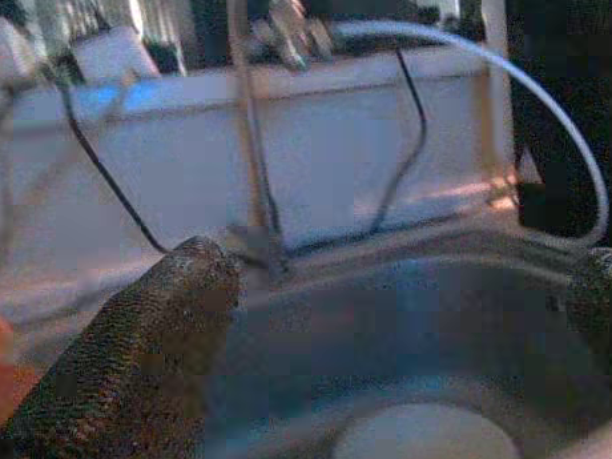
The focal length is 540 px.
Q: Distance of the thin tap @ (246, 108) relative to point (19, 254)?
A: I'd say 27.0 centimeters.
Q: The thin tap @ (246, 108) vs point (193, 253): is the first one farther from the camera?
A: Yes
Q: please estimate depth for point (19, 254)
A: I'd estimate 56.7 centimeters.
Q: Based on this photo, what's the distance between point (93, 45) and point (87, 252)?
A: Somewhere around 20.8 centimeters.
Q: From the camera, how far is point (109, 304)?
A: Looks like 7.9 centimeters.
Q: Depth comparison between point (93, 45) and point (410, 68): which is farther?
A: Point (410, 68) lies farther out.
